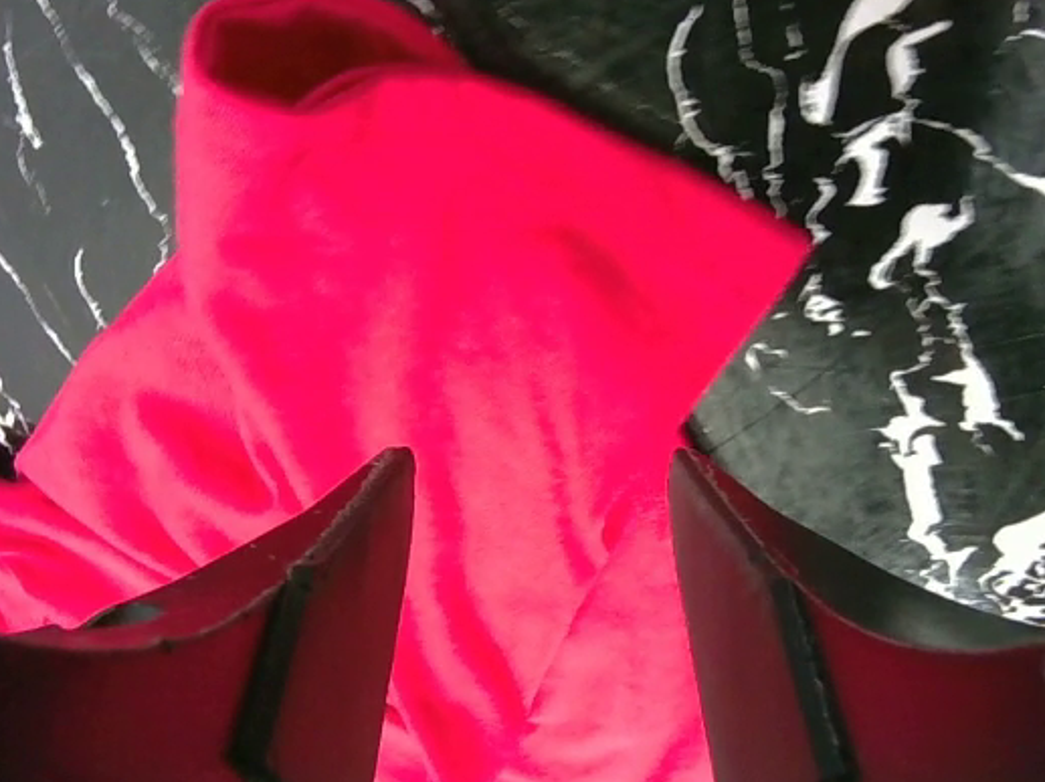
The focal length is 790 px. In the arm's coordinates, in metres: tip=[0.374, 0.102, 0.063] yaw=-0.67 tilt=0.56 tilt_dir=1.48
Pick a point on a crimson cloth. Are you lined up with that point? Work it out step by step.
Crimson cloth: pixel (425, 261)
Spot straight below the gripper: (605, 372)
Gap right in the picture ≈ -0.043 m
Gap up in the picture ≈ 0.025 m
Picture right, in the arm's axes = (cos(yaw), sin(yaw)) = (cos(-0.67), sin(-0.67)) = (0.784, -0.621)
Picture up, in the arm's axes = (-sin(yaw), cos(yaw)) = (0.621, 0.784)
Move = gap right × picture right + gap up × picture up = -0.043 × (0.784, -0.621) + 0.025 × (0.621, 0.784) = (-0.018, 0.046) m
Goal = tip + move = (0.374, 0.102) + (-0.018, 0.046) = (0.356, 0.148) m
Length of the move = √((-0.018)² + 0.046²) = 0.049 m
Lined up (within 0.02 m)? 0.049 ≥ 0.02, so no
